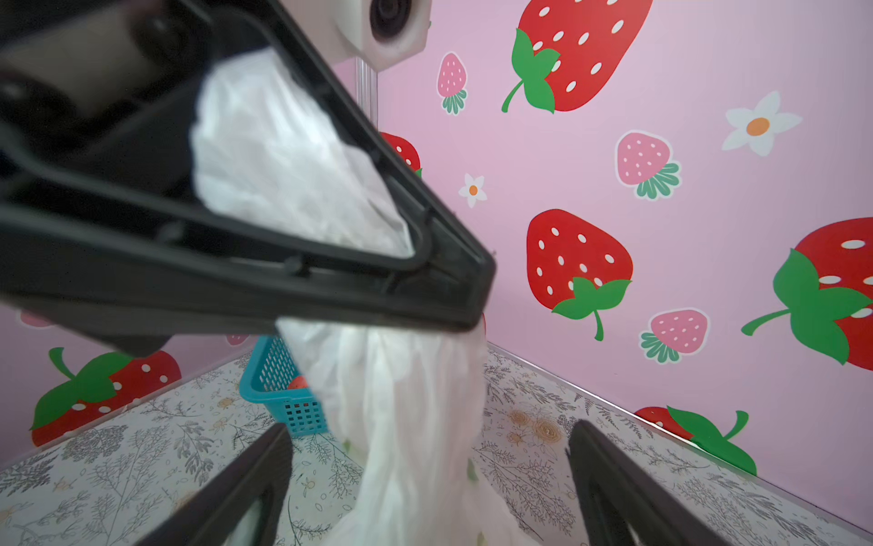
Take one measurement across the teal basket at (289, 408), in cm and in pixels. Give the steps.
True span ≈ 12.5 cm
Edges: (252, 353), (302, 435)
Span in the image = √((302 − 252)² + (435 − 353)²) = 96 px
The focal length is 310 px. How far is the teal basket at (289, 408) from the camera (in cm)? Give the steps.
Distance = focal length × true span / span in the image = 310 × 12.5 / 96 = 40.4 cm
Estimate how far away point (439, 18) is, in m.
0.566
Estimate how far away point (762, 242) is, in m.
0.381
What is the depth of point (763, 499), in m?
0.390
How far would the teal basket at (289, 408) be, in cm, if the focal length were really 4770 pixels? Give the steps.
Distance = focal length × true span / span in the image = 4770 × 12.5 / 96 = 621.1 cm
